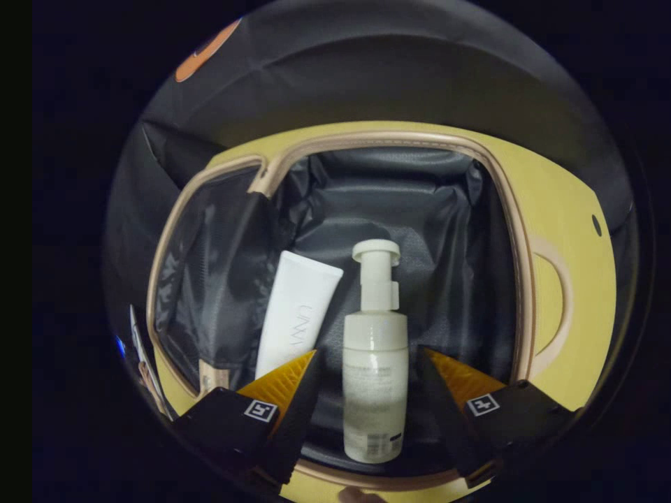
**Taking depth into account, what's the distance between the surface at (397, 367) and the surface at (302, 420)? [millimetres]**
about 66 mm

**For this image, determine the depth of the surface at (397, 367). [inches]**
about 4.5 in

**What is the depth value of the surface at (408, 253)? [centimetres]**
about 21.2 cm

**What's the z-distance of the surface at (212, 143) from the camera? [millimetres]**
about 370 mm

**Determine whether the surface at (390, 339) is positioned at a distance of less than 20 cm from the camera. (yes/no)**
yes

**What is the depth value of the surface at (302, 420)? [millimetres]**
about 83 mm

